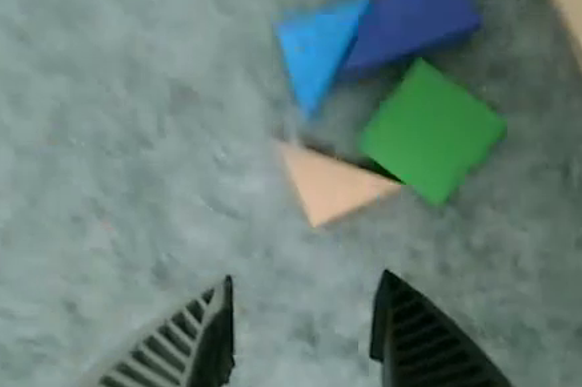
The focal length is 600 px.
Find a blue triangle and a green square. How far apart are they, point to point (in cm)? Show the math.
Blue triangle: pixel (316, 39), depth ≈ 19.7 cm
Green square: pixel (432, 132), depth ≈ 19.0 cm
Offset in the image plane ≈ 4.8 cm
Depth offset = 19.7 - 19.0 = 0.7 cm
Total distance = √(offset in the image plane² + depth offset²) = √(4.8² + 0.7²) = 4.9 cm
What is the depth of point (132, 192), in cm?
21.1
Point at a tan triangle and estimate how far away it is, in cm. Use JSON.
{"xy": [334, 186], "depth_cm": 20.1}
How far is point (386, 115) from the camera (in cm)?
19.1
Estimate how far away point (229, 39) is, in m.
0.204
